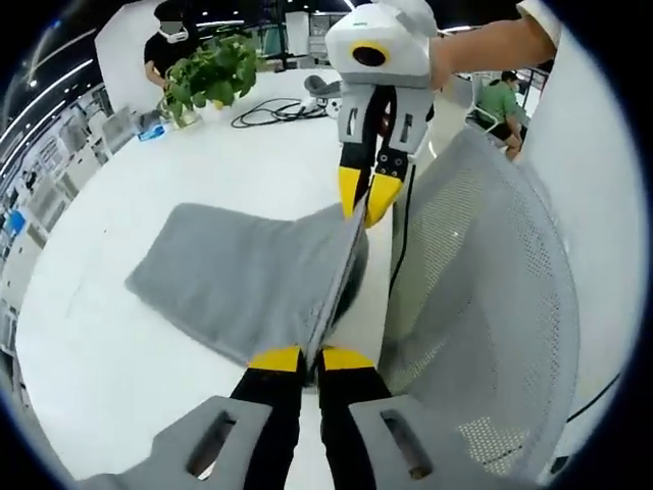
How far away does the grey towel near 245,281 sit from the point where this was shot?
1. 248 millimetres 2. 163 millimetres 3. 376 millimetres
1
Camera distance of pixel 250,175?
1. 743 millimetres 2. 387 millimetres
2
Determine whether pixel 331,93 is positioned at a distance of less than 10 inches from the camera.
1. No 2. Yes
1
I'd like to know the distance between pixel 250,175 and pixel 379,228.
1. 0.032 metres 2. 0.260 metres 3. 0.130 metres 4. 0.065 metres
2
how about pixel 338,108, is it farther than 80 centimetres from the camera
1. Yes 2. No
2
